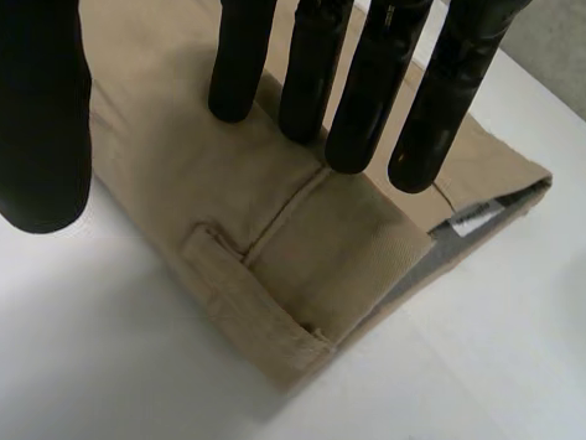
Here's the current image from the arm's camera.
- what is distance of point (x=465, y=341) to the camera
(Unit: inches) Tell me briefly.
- The z-distance from the camera to point (x=465, y=341) is 10.2 in.
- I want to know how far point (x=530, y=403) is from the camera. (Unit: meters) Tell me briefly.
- The camera is separated from point (x=530, y=403) by 0.253 m.
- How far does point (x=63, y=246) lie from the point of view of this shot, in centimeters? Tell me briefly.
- Along the camera's viewing axis, point (x=63, y=246) is 18.0 cm out.
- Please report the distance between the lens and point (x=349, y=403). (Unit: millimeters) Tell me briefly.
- Along the camera's viewing axis, point (x=349, y=403) is 200 mm out.
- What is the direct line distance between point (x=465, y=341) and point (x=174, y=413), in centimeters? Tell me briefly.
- The straight-line distance between point (x=465, y=341) and point (x=174, y=413) is 15.9 cm.
